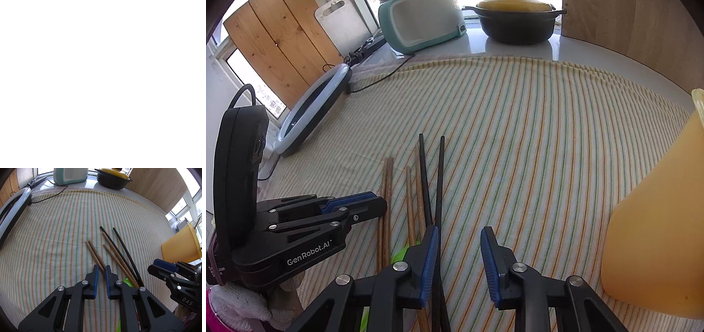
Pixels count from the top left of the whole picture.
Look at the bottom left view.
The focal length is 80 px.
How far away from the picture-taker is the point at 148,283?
5.73 inches

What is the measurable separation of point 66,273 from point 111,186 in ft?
1.220

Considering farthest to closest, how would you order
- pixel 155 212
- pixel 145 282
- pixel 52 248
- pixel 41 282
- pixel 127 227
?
1. pixel 155 212
2. pixel 127 227
3. pixel 145 282
4. pixel 52 248
5. pixel 41 282

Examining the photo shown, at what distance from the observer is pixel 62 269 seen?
11.3 centimetres

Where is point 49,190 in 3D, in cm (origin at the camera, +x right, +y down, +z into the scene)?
(-18.9, -21.0, 17.8)

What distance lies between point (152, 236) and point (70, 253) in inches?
9.40

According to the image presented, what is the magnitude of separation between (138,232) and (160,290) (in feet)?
0.599

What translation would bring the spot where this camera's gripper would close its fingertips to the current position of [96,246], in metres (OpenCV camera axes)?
(-0.009, -0.037, 0.015)

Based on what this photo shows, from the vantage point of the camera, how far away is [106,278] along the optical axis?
0.089 metres

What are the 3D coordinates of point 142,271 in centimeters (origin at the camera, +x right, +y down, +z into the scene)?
(9.3, 5.4, 15.3)

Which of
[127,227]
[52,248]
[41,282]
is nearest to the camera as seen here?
[41,282]

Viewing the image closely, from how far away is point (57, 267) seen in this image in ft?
0.362

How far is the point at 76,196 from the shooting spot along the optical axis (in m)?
0.188

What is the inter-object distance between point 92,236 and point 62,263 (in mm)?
77

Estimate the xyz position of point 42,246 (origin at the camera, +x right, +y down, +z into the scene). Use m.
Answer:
(-0.108, -0.002, 0.114)

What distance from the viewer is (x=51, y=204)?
15.4 centimetres

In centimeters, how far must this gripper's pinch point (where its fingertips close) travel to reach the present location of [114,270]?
2.6

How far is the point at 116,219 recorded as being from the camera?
7.48 inches

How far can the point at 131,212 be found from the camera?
0.749ft

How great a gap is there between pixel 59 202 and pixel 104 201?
13.4 centimetres

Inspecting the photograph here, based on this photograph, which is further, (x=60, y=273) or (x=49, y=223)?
(x=49, y=223)

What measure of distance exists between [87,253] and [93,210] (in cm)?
11.3

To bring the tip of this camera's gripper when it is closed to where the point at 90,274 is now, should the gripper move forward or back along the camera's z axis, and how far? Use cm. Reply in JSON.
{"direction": "back", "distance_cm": 3.7}

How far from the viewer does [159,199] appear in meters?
0.384

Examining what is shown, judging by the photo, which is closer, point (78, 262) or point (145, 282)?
point (78, 262)

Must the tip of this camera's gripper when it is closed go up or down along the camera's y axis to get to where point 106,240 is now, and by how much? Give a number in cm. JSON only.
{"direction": "up", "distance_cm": 4.9}
